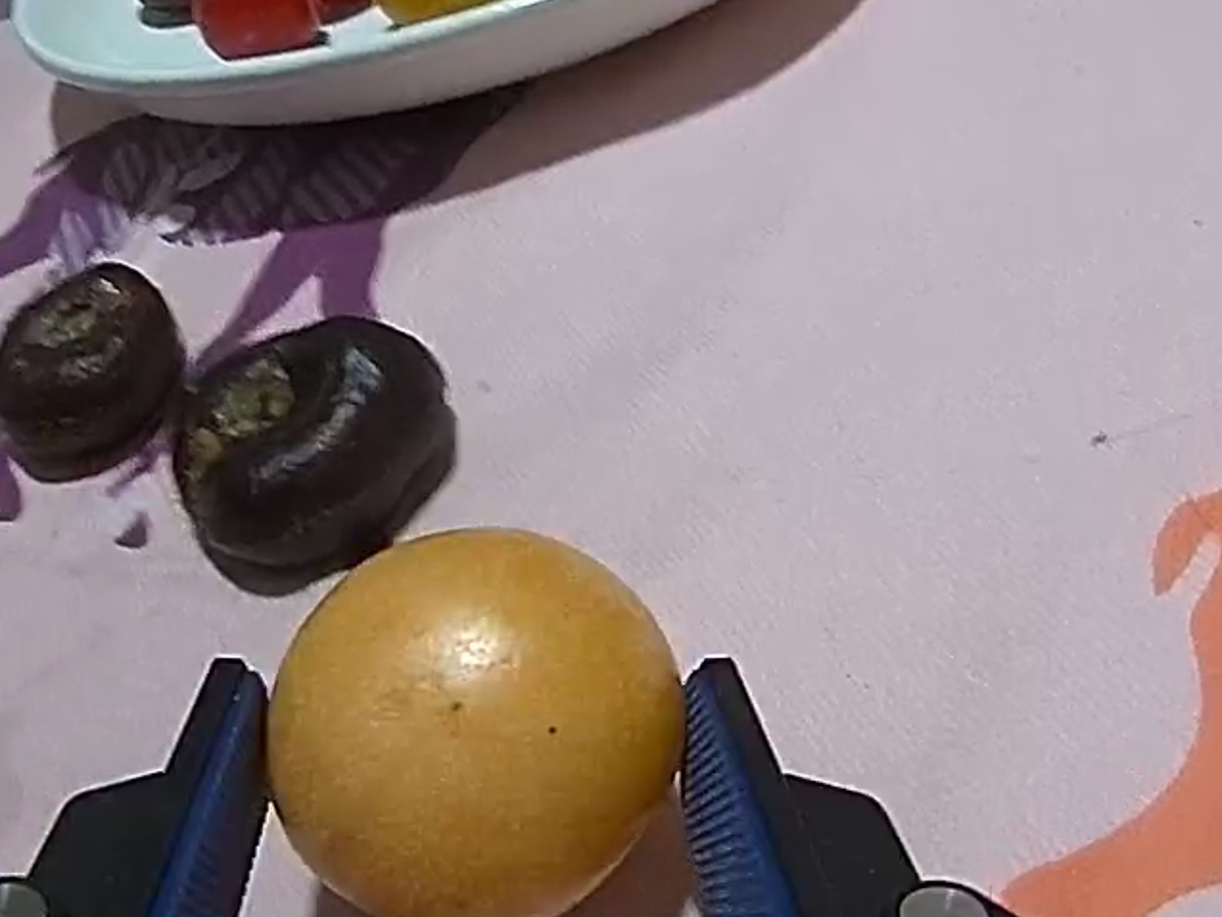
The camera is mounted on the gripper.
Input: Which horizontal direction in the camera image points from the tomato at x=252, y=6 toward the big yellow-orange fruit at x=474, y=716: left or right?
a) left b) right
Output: b
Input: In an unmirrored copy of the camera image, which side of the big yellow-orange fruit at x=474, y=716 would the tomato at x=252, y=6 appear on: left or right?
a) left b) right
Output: a
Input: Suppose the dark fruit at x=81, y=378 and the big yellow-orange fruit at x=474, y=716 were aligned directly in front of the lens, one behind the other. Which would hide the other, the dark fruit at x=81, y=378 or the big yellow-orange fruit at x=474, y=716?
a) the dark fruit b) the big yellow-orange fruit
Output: b
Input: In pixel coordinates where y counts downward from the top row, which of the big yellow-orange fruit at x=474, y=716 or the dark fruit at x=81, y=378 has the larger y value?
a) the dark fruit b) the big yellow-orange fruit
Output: b
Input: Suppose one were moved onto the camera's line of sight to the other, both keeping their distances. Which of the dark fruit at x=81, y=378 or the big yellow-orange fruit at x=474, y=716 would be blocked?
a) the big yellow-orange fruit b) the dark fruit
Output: b
